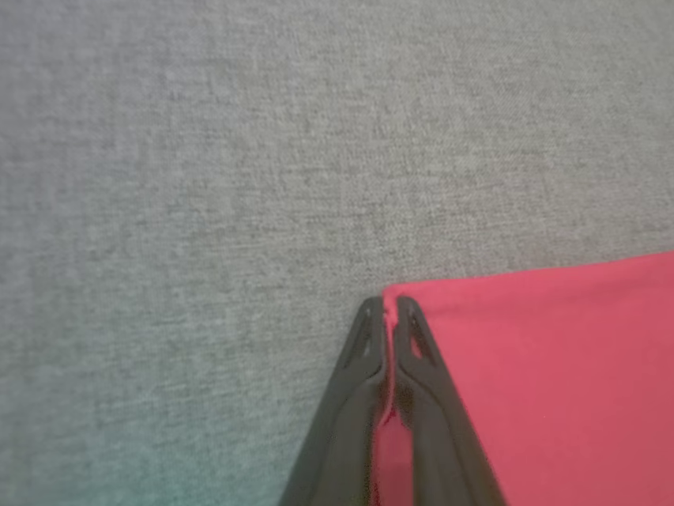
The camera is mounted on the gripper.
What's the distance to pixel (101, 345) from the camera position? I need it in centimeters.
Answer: 8 cm
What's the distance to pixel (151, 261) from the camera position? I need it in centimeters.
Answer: 9 cm
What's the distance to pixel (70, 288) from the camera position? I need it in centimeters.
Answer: 8 cm
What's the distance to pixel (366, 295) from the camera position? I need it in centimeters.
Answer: 9 cm
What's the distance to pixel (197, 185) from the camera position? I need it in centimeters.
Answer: 9 cm
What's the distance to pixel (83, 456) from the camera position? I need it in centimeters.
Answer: 8 cm
